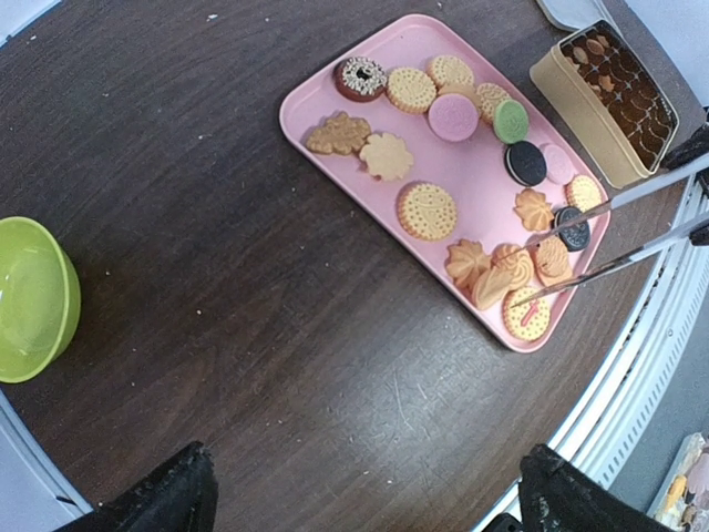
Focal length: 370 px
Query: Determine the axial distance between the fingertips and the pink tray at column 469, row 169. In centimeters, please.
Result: Approximately 26.8 centimeters
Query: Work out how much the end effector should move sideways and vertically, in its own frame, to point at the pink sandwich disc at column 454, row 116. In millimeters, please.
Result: Right by 77 millimeters and up by 91 millimeters
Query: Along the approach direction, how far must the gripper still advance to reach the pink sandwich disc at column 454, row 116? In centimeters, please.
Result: Approximately 27.5 centimeters
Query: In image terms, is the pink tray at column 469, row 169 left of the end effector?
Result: No
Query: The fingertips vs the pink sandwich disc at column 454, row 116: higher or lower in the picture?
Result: Lower
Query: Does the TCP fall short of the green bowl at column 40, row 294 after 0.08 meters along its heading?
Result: Yes
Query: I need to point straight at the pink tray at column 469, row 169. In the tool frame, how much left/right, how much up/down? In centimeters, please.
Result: Right by 9.1 centimeters and up by 4.5 centimeters
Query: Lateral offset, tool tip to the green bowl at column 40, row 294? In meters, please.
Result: Left by 0.253 meters
